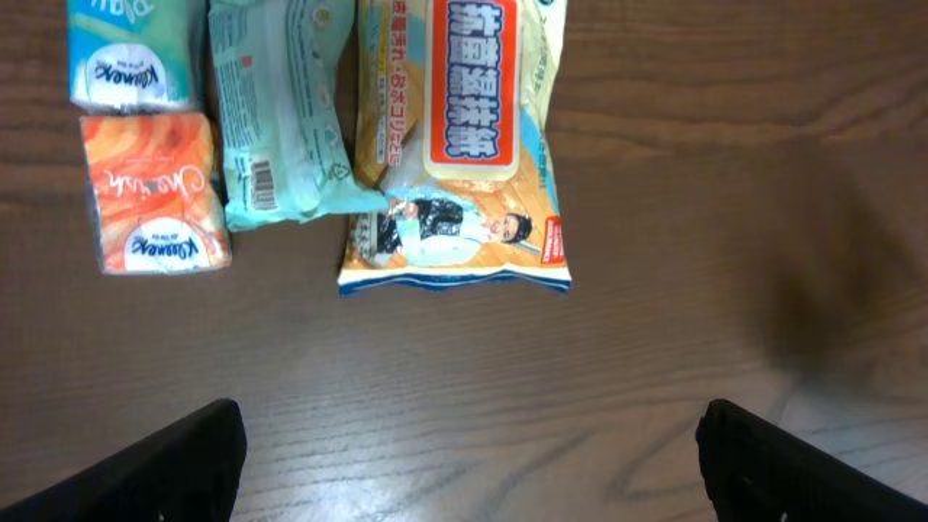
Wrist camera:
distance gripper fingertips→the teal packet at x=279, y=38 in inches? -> 7.9 inches.
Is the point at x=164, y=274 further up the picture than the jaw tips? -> Yes.
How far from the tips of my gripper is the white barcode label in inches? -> 7.1 inches.
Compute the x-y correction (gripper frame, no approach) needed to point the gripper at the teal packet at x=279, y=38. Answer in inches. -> 3.4 inches left, 2.8 inches up.
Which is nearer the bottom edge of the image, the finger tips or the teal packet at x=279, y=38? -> The finger tips.
